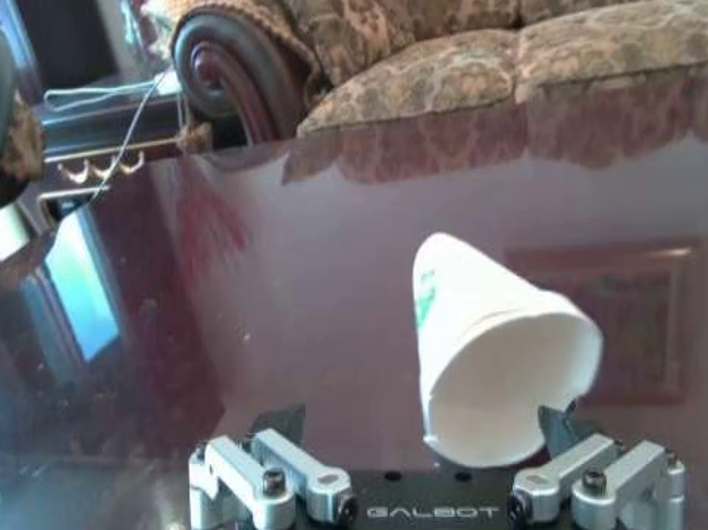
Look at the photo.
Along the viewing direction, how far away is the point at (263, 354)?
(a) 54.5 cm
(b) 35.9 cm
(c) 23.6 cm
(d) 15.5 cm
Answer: b
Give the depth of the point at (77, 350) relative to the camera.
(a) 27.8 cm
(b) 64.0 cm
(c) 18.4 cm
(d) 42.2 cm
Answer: d
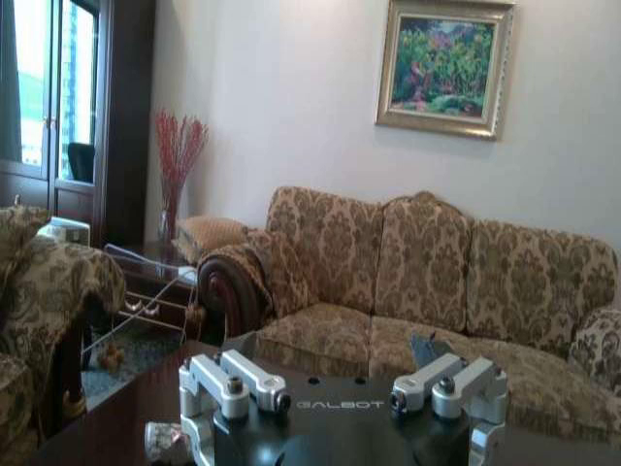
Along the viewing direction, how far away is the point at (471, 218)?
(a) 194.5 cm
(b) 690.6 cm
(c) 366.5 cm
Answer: a
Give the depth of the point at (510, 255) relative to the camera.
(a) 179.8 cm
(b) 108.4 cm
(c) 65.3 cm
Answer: a
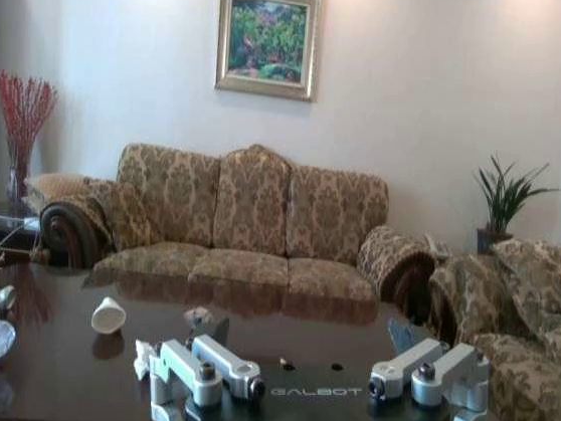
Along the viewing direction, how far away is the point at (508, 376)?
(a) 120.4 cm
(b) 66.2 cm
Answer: a
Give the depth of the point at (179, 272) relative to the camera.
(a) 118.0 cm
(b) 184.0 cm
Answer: b
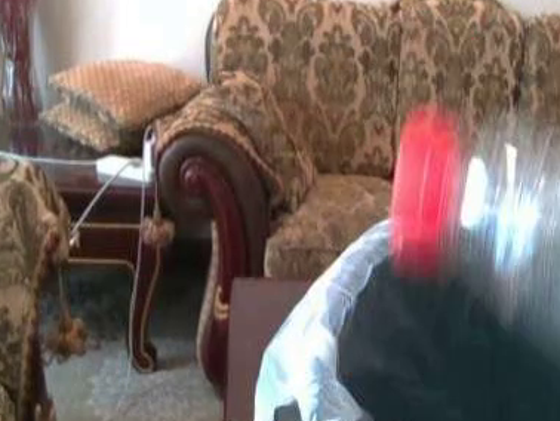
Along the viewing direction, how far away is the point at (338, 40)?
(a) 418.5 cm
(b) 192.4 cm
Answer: b
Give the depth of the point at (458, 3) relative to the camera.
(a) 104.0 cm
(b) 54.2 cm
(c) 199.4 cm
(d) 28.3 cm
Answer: c
